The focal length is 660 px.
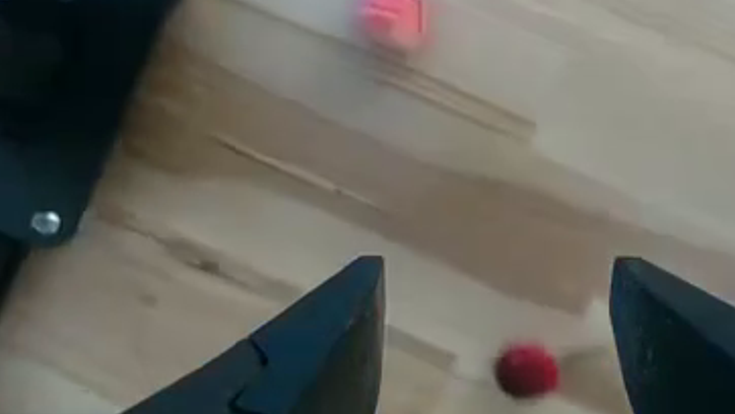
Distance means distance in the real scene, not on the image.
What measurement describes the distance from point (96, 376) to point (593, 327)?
22.2cm

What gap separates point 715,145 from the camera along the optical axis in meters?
0.261

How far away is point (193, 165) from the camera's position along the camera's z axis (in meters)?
0.299

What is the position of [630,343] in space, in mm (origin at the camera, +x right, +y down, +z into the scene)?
(39, 20, 94)

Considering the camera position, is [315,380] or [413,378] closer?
[315,380]

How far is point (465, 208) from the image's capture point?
0.281 metres

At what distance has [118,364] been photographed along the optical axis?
12.30 inches

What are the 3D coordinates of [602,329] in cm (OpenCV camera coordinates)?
(10.0, 5.2, 27.2)

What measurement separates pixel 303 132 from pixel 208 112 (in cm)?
4.2

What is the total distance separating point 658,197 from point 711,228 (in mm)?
26

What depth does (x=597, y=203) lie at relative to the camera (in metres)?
0.271

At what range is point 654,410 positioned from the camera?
0.288 ft

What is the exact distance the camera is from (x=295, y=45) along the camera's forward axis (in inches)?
11.25

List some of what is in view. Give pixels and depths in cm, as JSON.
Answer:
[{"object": "small pink ball", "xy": [392, 5], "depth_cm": 27.3}, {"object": "red berry", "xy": [526, 370], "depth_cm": 26.6}]

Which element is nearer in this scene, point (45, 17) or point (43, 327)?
point (45, 17)

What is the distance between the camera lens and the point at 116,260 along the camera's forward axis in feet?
1.010

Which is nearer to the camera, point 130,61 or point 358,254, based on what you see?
point 130,61

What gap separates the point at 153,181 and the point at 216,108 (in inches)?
1.70
